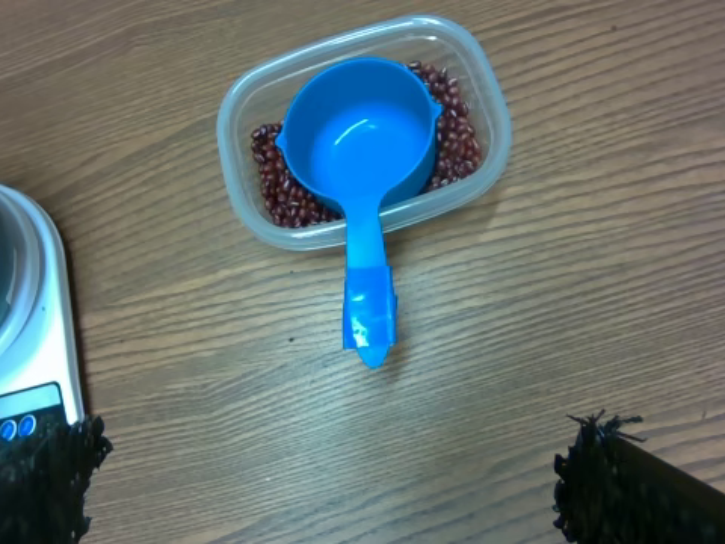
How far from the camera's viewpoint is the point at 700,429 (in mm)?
296

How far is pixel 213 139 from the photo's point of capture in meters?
0.358

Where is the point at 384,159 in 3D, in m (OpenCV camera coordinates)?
(0.013, -0.070, 0.305)

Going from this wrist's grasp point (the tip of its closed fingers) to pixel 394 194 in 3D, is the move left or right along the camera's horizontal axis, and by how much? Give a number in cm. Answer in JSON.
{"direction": "right", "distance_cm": 2.3}

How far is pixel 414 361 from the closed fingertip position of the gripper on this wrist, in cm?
22.6

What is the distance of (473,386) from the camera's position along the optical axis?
1.019 ft

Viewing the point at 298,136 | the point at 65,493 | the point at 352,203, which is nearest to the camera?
the point at 65,493

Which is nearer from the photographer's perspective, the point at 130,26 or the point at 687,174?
the point at 687,174

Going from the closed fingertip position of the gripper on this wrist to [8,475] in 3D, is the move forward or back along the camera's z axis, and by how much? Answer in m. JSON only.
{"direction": "back", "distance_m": 0.027}

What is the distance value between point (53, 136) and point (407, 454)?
1.166 feet

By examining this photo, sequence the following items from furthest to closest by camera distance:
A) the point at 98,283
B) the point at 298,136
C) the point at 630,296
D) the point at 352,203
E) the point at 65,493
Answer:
the point at 98,283, the point at 630,296, the point at 298,136, the point at 352,203, the point at 65,493

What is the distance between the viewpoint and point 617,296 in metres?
0.314

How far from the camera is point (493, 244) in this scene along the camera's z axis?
0.327m

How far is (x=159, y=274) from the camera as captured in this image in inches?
13.43

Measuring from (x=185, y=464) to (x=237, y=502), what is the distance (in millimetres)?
43

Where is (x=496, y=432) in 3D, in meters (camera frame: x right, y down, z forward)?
(0.081, 0.098, 0.304)

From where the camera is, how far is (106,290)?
0.342 meters

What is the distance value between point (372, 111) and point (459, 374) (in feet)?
0.573

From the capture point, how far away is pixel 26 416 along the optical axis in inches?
12.16

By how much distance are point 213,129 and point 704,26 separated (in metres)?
0.350

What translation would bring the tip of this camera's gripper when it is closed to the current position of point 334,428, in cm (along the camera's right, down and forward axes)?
(-1.2, 6.5, 21.7)

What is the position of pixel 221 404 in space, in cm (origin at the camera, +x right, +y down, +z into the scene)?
(-9.4, 8.8, 32.0)

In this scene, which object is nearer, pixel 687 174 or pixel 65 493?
pixel 65 493

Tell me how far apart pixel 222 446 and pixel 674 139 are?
0.358 meters

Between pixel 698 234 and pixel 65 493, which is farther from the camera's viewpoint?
pixel 698 234

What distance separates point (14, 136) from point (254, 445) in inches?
12.21

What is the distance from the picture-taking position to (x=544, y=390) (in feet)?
1.007
